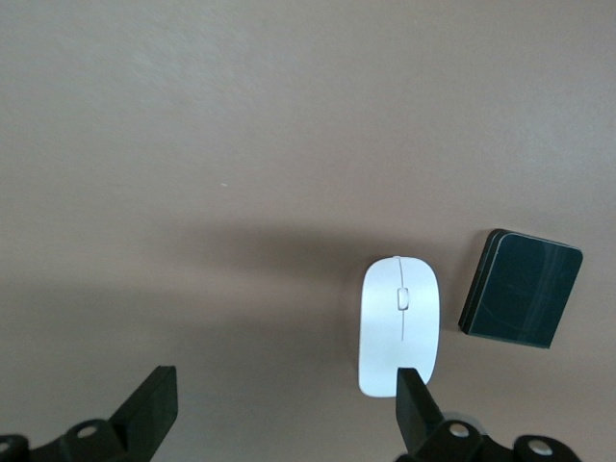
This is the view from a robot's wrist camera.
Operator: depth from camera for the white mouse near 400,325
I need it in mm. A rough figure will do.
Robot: 281
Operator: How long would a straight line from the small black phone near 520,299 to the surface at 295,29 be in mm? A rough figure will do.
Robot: 255
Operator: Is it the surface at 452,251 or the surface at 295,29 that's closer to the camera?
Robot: surface at 295,29
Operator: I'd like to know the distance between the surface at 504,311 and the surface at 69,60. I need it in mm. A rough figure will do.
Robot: 346
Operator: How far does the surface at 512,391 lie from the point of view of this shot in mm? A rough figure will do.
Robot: 326
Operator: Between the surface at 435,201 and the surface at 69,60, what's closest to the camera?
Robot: surface at 69,60
